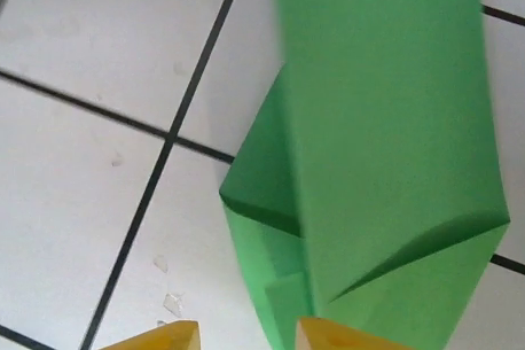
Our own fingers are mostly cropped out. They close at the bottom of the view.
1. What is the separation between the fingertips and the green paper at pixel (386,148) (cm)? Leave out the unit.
10.6
